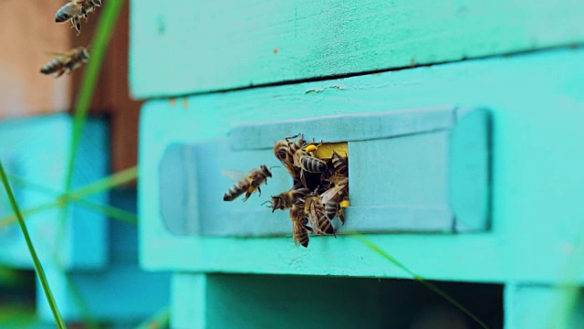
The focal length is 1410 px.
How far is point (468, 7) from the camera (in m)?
0.30
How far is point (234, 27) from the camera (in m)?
0.35
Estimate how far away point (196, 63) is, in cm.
36.6
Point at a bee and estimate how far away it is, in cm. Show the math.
Pixel: (66, 61)
Edges: (41, 72), (88, 52)
Size in the image = sqrt((88 - 41)^2 + (72 - 52)^2) = 51 px
True size ≈ 1.4 cm
Distance from the camera = focal length * true size / size in the image = 1410 * 1.4 / 51 = 38.7 cm
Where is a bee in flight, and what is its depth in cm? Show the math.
Pixel: (248, 184)
Edges: (224, 200), (269, 170)
Size in the image = sqrt((269 - 224)^2 + (200 - 170)^2) = 54 px
True size ≈ 1.3 cm
Distance from the camera = focal length * true size / size in the image = 1410 * 1.3 / 54 = 33.9 cm
